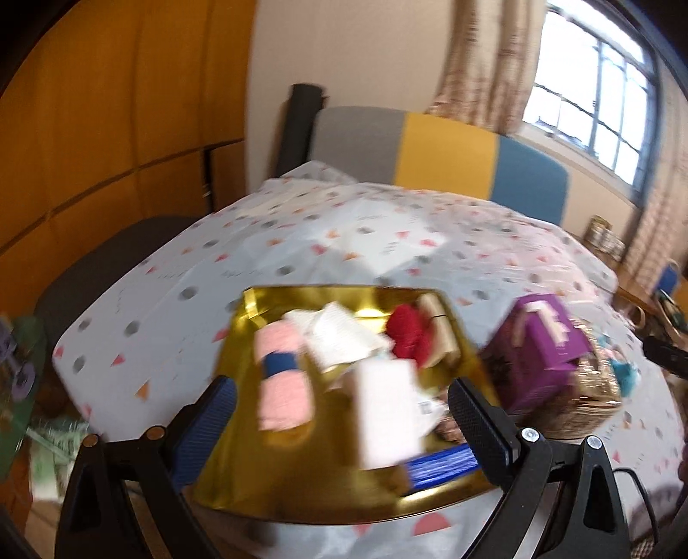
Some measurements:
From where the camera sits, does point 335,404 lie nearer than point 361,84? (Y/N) Y
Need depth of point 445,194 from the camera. approx. 90.5 centimetres
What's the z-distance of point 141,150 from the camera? approx. 64.0 centimetres
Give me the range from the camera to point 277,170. approx. 113.8 centimetres
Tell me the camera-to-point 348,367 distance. approx. 30.4 centimetres
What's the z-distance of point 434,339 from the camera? approx. 30.8 centimetres
